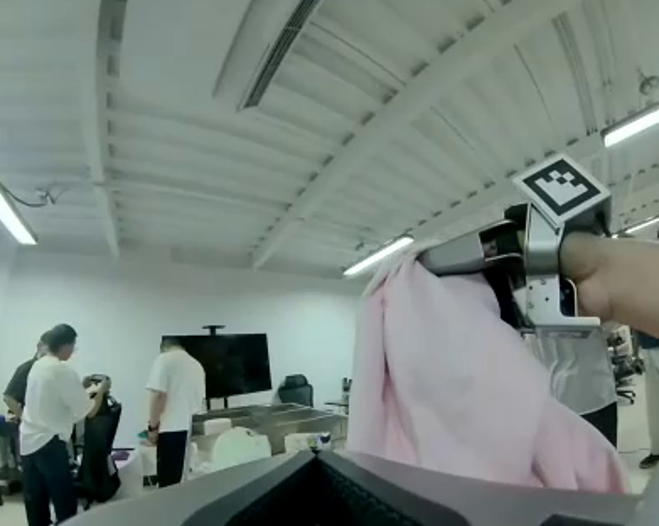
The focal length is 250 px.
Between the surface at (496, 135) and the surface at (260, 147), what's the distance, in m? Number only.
2.04
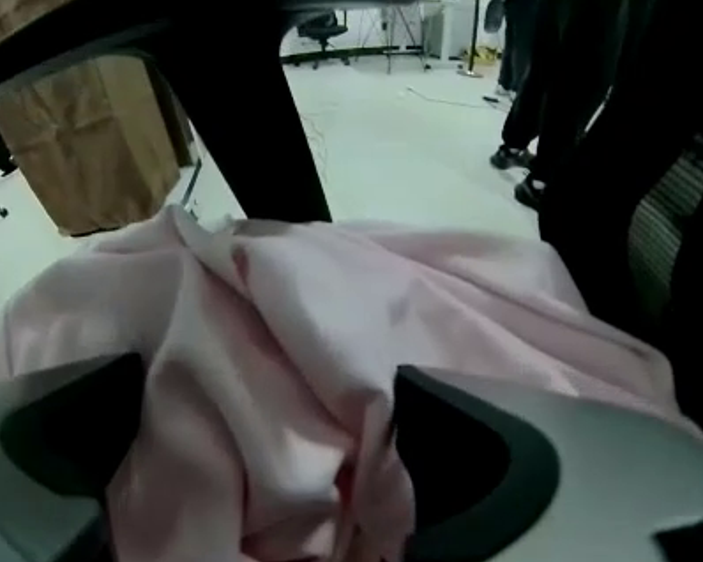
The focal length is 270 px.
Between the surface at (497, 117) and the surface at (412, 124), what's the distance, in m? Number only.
0.68
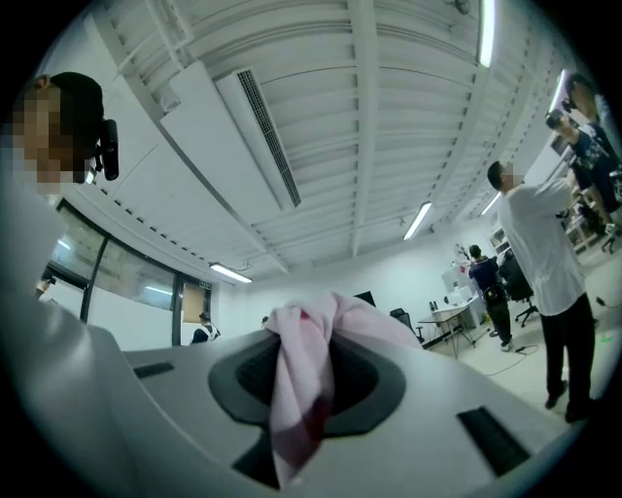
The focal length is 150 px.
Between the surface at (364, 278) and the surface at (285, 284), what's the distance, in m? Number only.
2.09
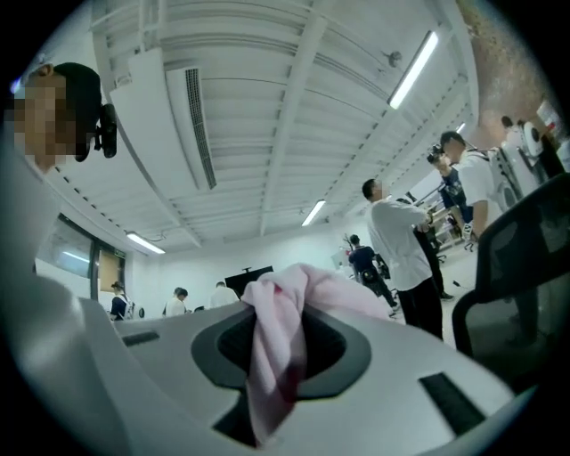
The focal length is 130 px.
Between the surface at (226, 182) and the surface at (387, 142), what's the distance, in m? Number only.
3.42
